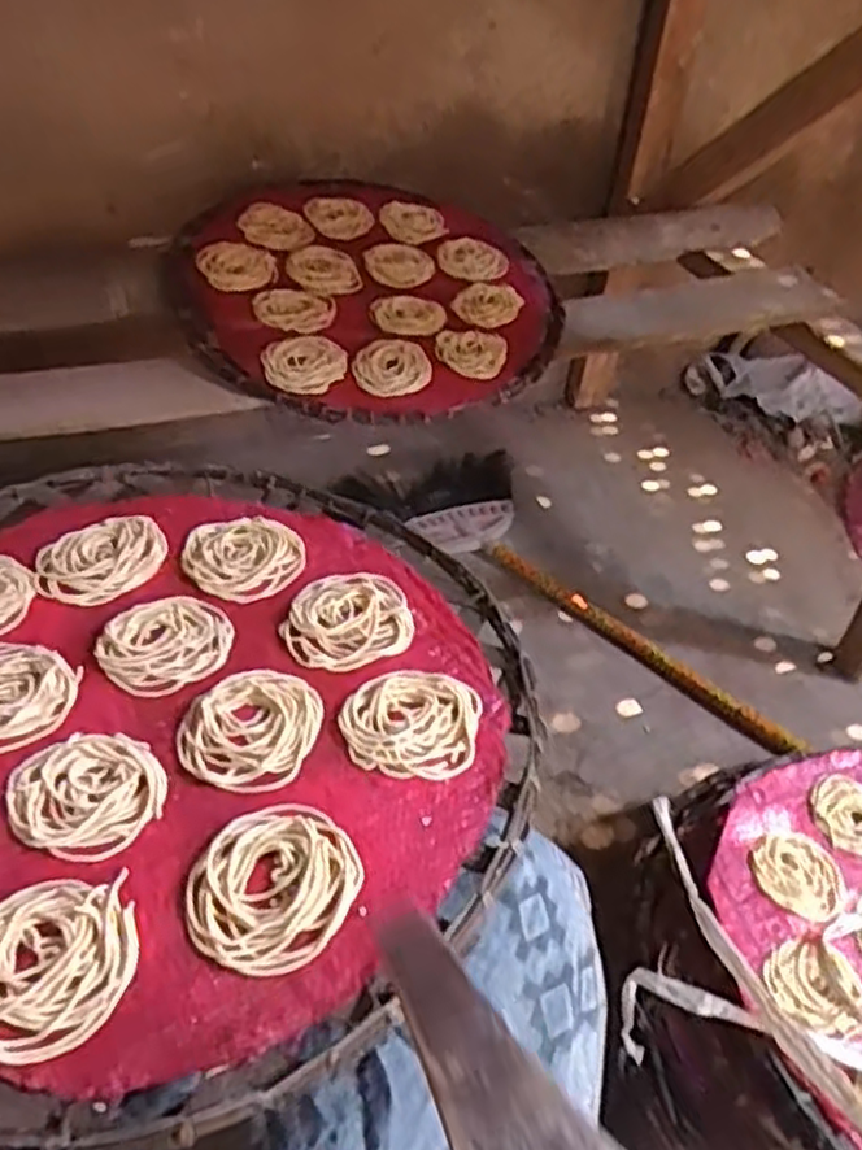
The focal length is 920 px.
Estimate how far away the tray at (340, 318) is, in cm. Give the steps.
Opposite edges: (171, 301), (559, 301)
True size ≈ 39.1 cm
Apparent size = 559 − 171 = 388 px
Distance = focal length × true size ÷ apparent size = 920 × 39.1 ÷ 388 = 92.7 cm
